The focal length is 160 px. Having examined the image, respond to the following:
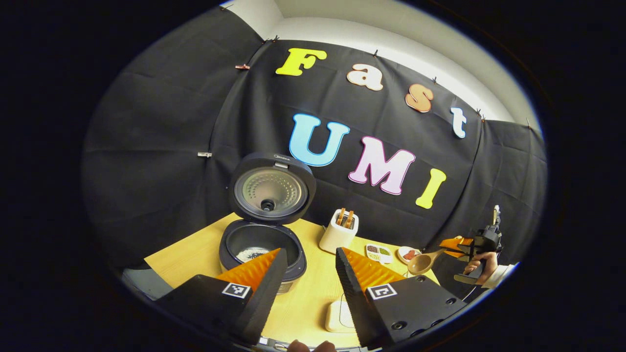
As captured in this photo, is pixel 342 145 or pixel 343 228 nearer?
pixel 343 228

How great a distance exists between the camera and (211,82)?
1.970 feet

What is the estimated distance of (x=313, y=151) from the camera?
889 millimetres

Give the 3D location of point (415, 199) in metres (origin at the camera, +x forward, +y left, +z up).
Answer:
(0.869, -0.632, -0.146)

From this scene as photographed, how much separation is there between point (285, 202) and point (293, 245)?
0.145m

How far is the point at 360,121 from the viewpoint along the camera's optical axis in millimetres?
837

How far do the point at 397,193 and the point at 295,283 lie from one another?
80.9 centimetres

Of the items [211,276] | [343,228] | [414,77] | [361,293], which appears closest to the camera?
[361,293]

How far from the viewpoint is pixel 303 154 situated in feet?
2.941

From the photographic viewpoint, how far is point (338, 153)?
878 mm

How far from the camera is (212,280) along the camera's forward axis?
0.200 feet

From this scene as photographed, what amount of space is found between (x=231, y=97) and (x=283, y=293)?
1.215 m

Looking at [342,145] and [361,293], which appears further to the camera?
[342,145]

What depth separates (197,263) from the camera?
31.0 cm

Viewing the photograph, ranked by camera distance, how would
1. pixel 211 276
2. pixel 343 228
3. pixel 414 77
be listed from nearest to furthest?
pixel 211 276
pixel 343 228
pixel 414 77

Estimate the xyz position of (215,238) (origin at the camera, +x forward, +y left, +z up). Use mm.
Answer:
(466, 380, -252)

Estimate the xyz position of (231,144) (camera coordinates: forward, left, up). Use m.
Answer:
(0.910, 0.566, 0.260)

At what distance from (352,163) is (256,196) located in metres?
0.610

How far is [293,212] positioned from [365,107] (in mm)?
778

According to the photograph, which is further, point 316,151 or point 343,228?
point 316,151

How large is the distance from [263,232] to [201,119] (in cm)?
81.8

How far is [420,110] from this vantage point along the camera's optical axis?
770 mm

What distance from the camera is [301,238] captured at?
69.2 cm
